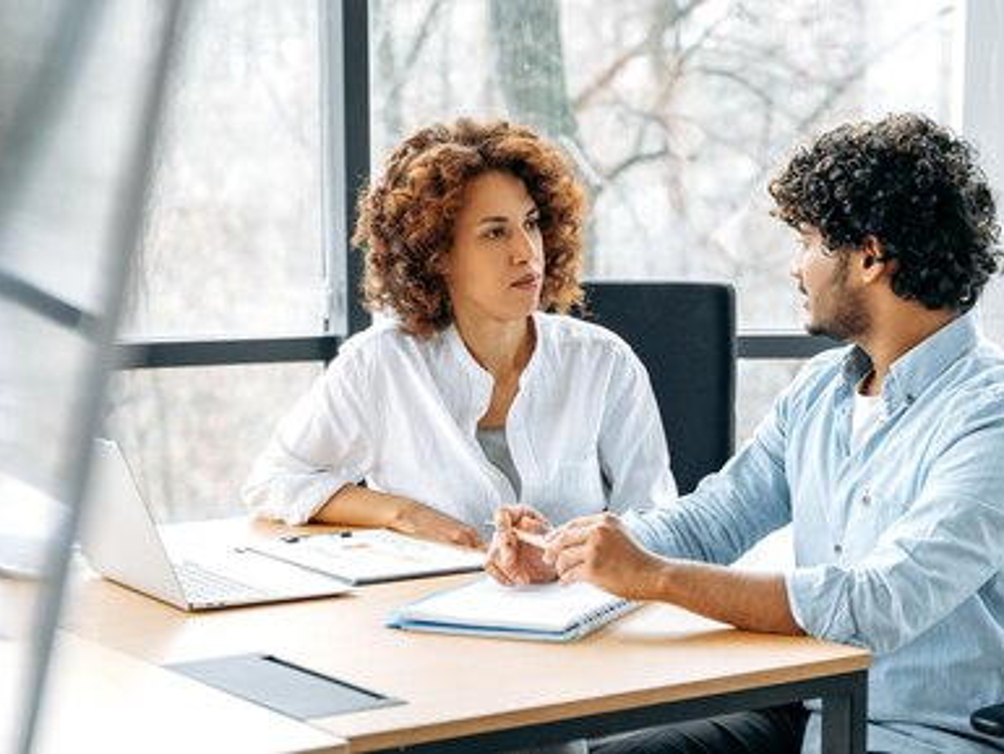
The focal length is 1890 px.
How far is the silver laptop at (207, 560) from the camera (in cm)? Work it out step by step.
Edge pixels: (95, 440), (345, 594)
Physical span ≈ 33.4 cm
Span in pixels = √((345 − 95)² + (594 − 440)²) = 294 px
Distance = focal length × physical span / span in pixels = 1890 × 33.4 / 294 = 214.7 cm
